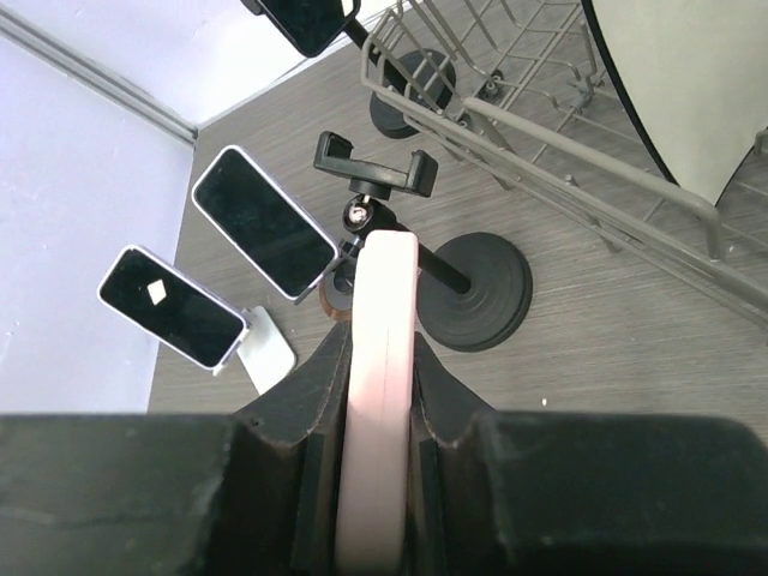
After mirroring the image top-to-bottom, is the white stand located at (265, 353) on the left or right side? Left.
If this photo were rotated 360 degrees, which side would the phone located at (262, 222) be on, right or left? Left.
